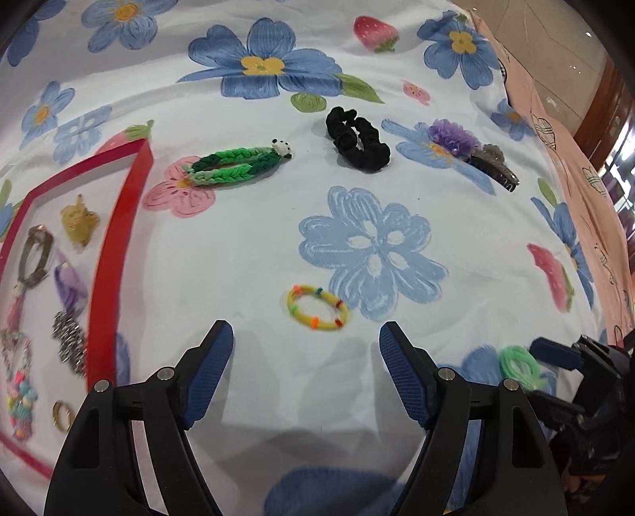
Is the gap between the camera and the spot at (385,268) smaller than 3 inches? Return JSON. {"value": false}
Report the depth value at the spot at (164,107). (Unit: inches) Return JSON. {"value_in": 9.1}
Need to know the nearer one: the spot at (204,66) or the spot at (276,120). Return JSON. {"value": "spot at (276,120)"}
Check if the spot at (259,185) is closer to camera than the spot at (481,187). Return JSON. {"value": true}
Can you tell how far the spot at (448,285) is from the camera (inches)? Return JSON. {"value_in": 6.2}
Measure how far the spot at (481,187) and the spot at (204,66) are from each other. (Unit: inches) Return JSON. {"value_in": 17.6}
